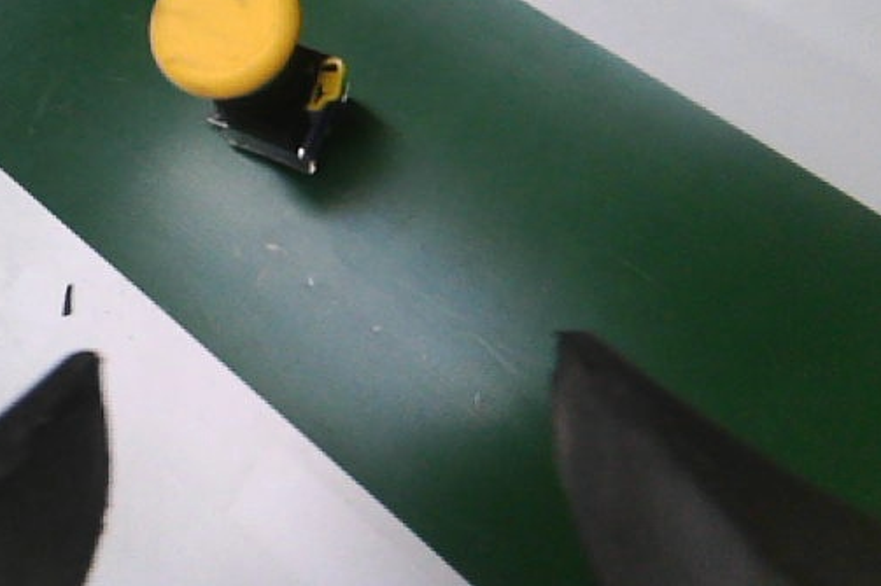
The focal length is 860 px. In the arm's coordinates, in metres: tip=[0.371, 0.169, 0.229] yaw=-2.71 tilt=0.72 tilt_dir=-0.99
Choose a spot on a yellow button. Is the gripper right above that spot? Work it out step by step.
Yellow button: at (225, 27)
Going straight down, the gripper lands at: (410, 452)
Offset right in the image ≈ -0.031 m
Offset up in the image ≈ 0.088 m
Image right, in the arm's axes = (cos(yaw), sin(yaw)) = (cos(-2.71), sin(-2.71)) = (-0.908, -0.418)
Image up, in the arm's axes = (-sin(yaw), cos(yaw)) = (0.418, -0.908)
Move = offset right × image right + offset up × image up = -0.031 × (-0.908, -0.418) + 0.088 × (0.418, -0.908) = (0.065, -0.067) m
Target = tip + move = (0.371, 0.169) + (0.065, -0.067) = (0.436, 0.102) m
Distance to move = √(0.065² + (-0.067)²) = 0.093 m
Lined up (within 0.02 m)? 0.093 ≥ 0.02, so no
